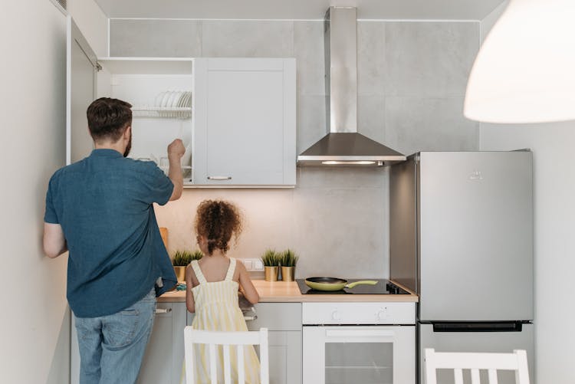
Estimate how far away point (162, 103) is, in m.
3.016
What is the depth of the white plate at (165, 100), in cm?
300.8
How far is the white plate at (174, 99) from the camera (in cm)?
300.6
